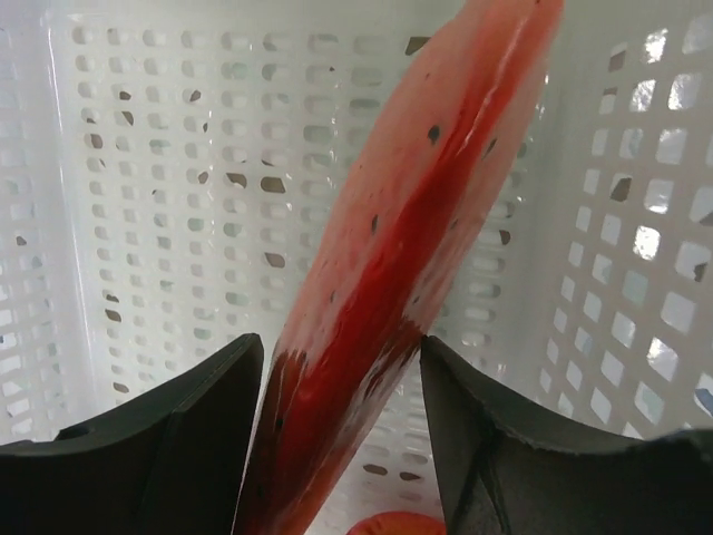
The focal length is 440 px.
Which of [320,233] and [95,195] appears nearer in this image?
[320,233]

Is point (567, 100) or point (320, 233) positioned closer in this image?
point (567, 100)

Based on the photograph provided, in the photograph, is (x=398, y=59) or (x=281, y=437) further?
(x=398, y=59)

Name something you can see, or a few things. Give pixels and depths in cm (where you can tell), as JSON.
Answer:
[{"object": "red-orange elongated fruit", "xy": [423, 190], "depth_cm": 8.4}, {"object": "small red round fruit", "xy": [390, 524]}]

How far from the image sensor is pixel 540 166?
0.458 ft

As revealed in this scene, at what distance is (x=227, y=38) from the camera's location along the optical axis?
0.491 feet

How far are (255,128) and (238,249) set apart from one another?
0.153 feet

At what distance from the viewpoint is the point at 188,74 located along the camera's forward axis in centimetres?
15.7

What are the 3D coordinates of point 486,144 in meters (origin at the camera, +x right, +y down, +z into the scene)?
(0.024, -0.024, 0.084)

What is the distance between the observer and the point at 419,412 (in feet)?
0.567

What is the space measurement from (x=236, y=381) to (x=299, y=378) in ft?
0.080

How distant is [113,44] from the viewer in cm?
16.1

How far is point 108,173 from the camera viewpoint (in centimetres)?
17.7

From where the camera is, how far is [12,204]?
187 millimetres

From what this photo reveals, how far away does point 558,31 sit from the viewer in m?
0.127

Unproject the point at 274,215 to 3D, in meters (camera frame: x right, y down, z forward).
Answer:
(-0.034, -0.021, 0.164)

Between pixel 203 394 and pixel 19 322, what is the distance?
169 mm

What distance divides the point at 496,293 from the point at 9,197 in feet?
0.677
